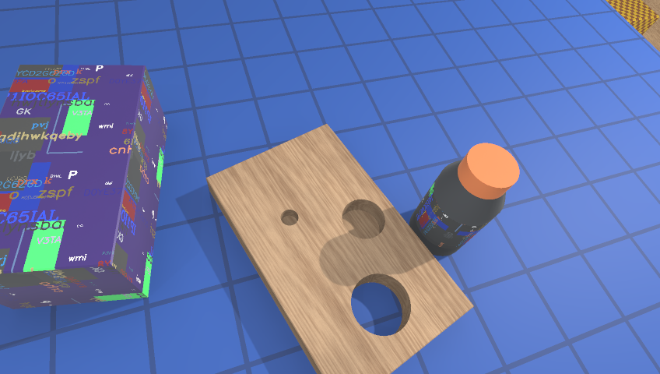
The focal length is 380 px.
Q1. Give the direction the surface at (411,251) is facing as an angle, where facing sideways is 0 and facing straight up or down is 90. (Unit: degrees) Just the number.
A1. 90

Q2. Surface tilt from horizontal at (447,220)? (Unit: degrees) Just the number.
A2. 90

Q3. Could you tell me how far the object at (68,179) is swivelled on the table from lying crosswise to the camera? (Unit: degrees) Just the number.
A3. 83

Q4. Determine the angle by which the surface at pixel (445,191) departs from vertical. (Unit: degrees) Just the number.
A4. 25

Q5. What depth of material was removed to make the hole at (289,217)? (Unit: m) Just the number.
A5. 0.01

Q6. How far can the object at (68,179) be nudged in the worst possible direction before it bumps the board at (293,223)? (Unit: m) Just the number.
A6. 0.03

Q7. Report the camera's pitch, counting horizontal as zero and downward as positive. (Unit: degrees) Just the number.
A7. 59

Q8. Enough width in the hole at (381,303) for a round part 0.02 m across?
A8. Yes

